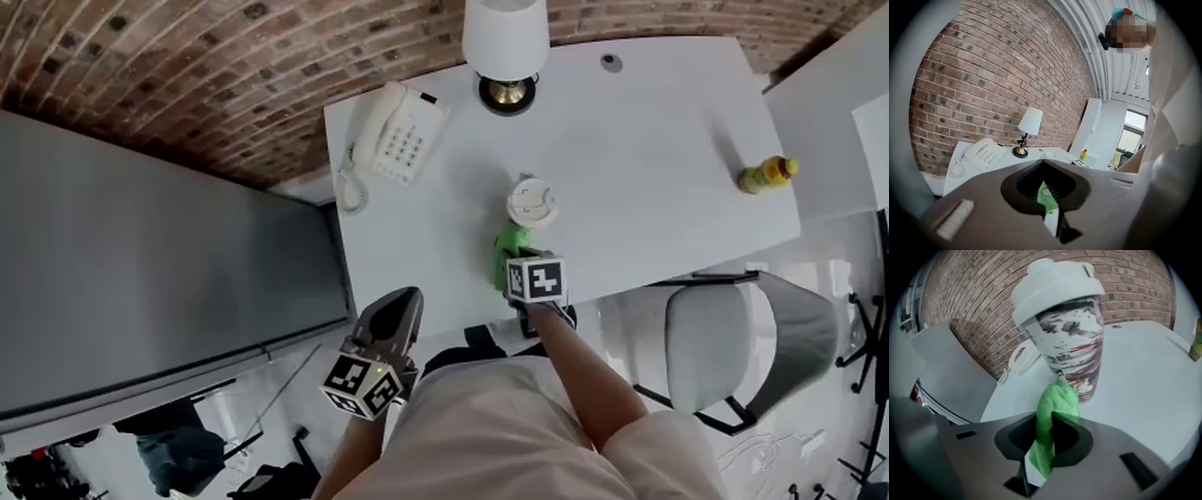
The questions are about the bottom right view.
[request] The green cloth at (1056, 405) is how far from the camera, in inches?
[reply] 3.9
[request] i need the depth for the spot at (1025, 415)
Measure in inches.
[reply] 3.4
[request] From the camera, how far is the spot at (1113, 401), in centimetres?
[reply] 11.2
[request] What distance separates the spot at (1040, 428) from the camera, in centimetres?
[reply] 8.9
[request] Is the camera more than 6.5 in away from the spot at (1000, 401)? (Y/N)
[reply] Y
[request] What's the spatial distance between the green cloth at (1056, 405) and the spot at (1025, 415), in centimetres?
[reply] 4.4
